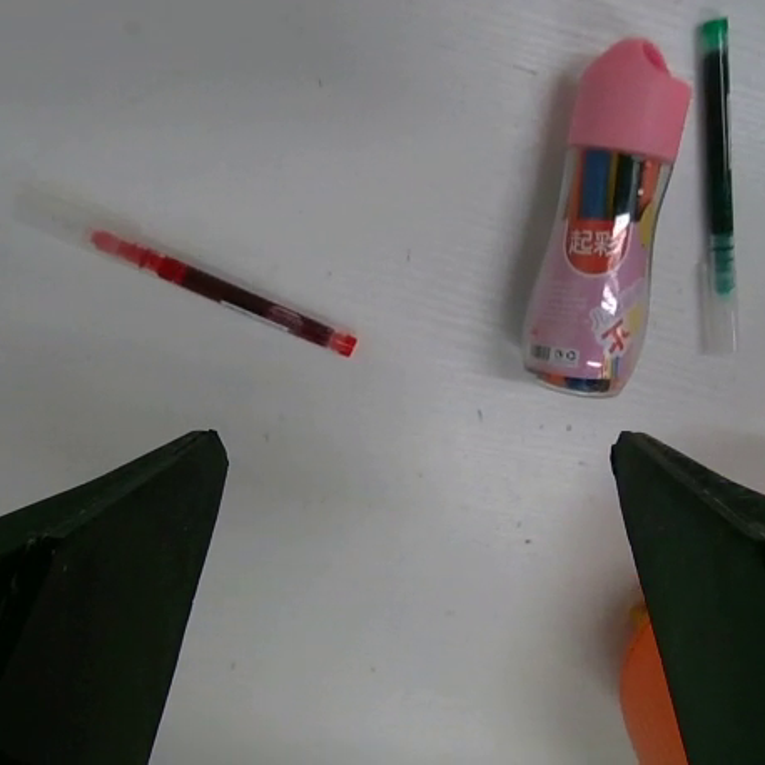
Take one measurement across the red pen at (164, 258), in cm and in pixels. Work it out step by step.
True size ≈ 14.5 cm
Edge pixels: (19, 197), (356, 339)
Apparent size = sqrt((356 - 19)^2 + (339 - 197)^2) = 366 px
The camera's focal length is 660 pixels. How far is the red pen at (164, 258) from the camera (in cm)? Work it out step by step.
Distance from the camera = focal length * true size / apparent size = 660 * 14.5 / 366 = 26.1 cm
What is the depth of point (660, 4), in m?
0.26
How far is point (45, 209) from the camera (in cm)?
26.0
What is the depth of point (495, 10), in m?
0.25
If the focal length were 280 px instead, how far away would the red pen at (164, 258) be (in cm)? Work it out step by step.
Distance from the camera = focal length * true size / apparent size = 280 * 14.5 / 366 = 11.1 cm
